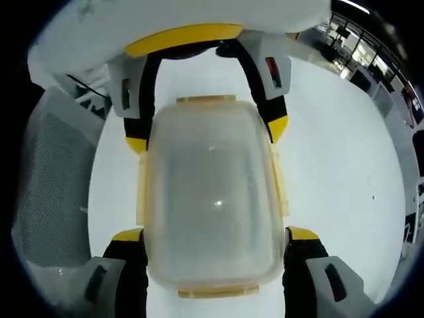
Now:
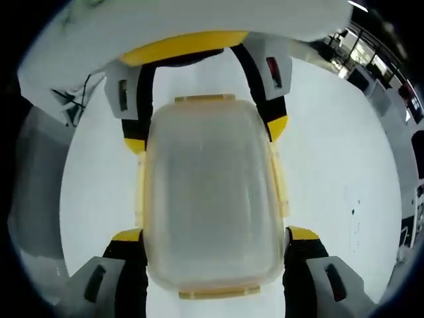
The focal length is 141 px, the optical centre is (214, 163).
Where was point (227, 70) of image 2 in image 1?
hidden
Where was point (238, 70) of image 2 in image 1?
hidden
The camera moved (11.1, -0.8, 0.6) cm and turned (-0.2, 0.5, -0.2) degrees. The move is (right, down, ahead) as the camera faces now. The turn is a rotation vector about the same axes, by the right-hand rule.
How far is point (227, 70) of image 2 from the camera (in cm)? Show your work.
In image 1: hidden, so can't triangulate
Depth ≈ 26.4 cm
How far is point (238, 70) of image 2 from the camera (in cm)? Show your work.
In image 1: hidden, so can't triangulate
Depth ≈ 26.5 cm
